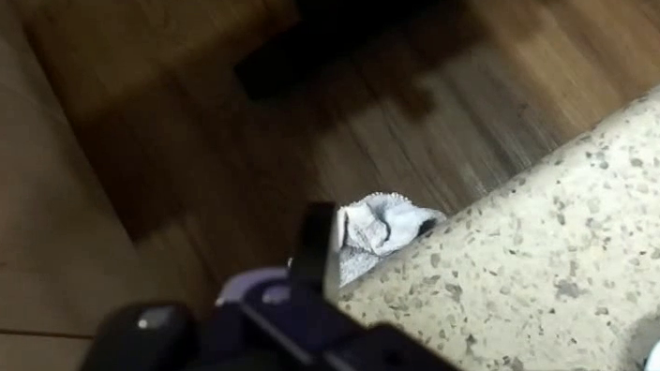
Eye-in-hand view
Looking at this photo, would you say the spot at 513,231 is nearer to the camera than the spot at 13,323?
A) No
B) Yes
B
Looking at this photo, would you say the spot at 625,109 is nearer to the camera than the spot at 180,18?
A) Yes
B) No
A
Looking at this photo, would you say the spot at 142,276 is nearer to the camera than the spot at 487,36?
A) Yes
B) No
A
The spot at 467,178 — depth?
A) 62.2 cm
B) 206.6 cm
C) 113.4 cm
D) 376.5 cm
C
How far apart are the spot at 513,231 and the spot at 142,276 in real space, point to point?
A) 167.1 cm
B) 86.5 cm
B
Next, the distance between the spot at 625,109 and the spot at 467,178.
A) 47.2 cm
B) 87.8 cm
B
